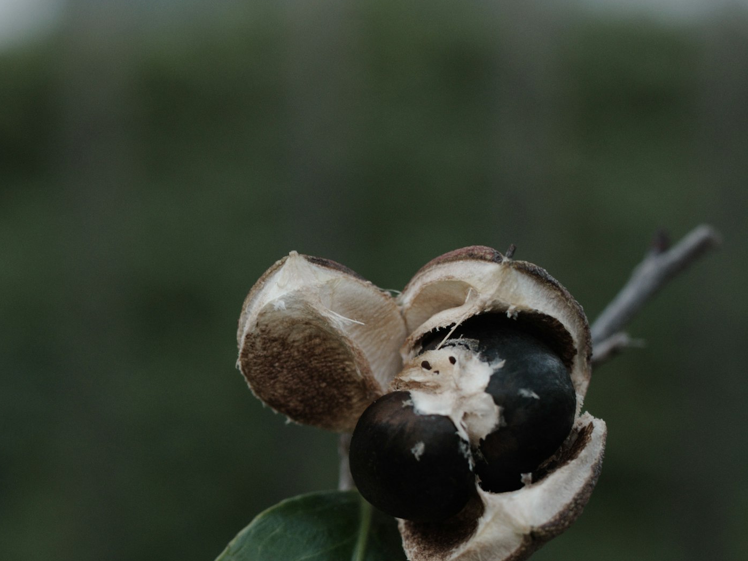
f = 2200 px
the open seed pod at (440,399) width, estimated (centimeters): 3.3
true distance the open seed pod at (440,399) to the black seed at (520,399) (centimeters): 0.7
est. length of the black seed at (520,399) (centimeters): 1.4
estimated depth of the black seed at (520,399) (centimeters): 18.4
